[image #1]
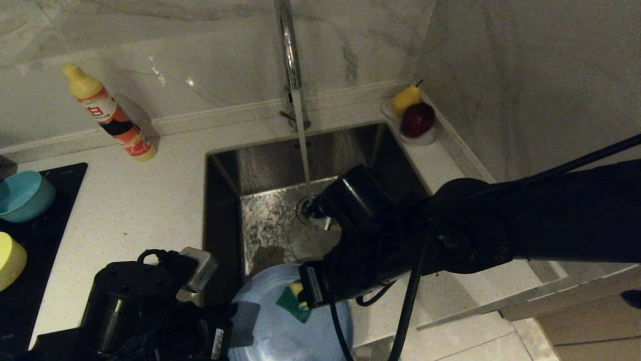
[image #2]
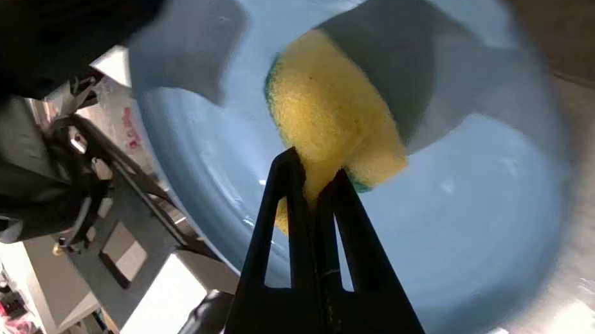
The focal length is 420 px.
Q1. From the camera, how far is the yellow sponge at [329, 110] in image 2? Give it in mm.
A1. 103

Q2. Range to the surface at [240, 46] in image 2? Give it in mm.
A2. 186

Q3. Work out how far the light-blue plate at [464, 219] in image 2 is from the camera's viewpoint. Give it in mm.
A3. 170

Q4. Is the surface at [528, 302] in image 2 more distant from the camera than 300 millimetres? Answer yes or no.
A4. No.

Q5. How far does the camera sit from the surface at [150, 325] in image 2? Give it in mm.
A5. 407

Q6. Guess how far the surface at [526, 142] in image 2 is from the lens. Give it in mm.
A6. 139

